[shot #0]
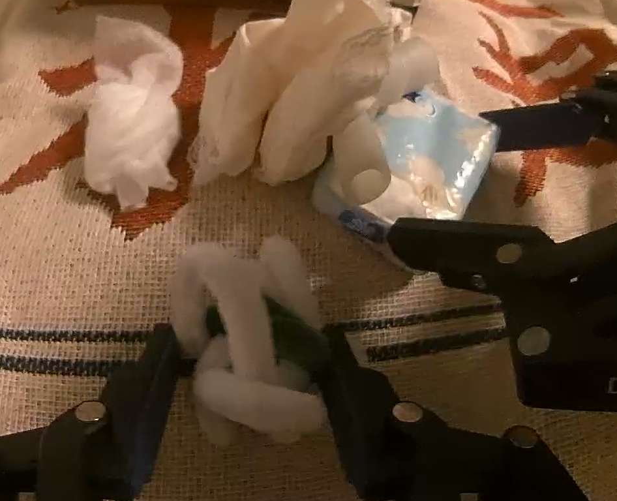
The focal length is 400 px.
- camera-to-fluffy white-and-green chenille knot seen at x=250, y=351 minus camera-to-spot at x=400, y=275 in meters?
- Close to -0.050 m.
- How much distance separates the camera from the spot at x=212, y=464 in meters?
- About 0.108 m.
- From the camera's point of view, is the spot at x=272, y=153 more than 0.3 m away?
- no
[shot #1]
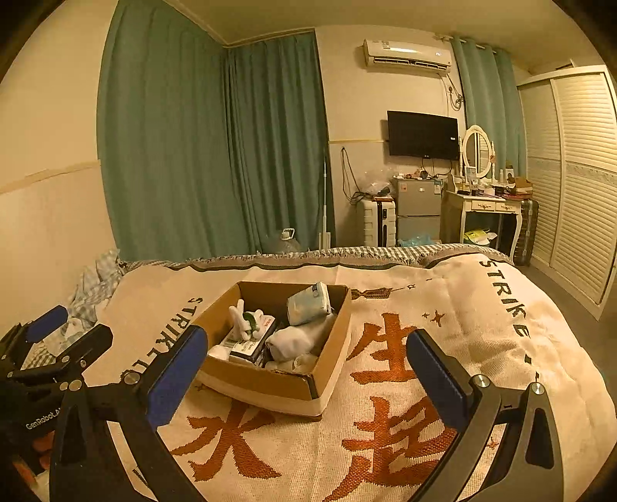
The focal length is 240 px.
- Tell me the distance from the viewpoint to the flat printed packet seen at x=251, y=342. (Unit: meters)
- Close to 0.359 m.
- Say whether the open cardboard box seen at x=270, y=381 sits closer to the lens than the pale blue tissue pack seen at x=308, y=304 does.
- yes
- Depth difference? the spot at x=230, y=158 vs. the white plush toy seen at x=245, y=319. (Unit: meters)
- Close to 1.684 m.
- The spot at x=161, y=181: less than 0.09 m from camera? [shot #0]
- no
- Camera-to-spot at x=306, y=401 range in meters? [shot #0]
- 0.095 m.
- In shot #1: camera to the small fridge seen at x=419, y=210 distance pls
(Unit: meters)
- Looks like 1.755 m.
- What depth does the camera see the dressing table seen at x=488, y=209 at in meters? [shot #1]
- It's roughly 1.591 m from the lens.
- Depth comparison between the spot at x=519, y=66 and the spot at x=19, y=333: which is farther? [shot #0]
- I'd go with the spot at x=519, y=66.
